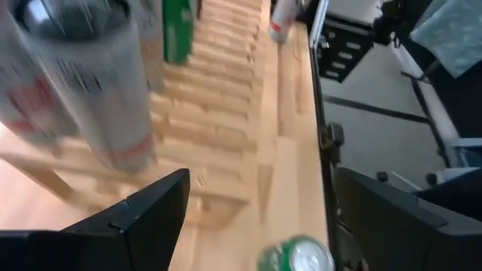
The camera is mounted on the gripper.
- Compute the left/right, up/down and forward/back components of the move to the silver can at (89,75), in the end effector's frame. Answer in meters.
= 0.089 left / 0.043 up / 0.032 forward
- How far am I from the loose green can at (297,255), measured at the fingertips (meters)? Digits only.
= 0.223
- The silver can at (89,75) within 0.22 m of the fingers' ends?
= yes
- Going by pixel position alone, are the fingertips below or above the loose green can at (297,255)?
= above
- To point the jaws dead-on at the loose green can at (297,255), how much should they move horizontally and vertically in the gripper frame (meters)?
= 0.054 right / 0.175 down
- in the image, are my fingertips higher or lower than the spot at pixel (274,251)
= higher
